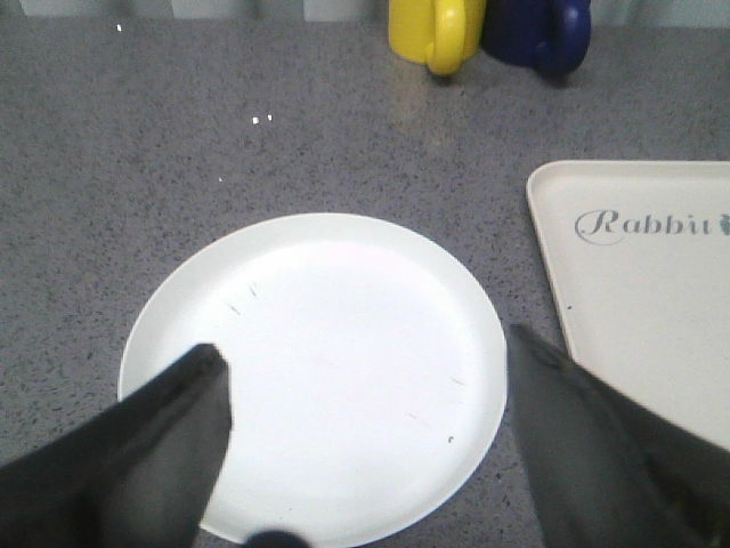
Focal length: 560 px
range delta point (8, 330) minus point (609, 476): 22.5 cm
range to point (333, 154): 41.1 cm
point (167, 351) or point (91, 209) farther away: point (91, 209)
measured depth of point (90, 252): 34.4 cm
lens-to-point (298, 41) distance: 53.3 cm
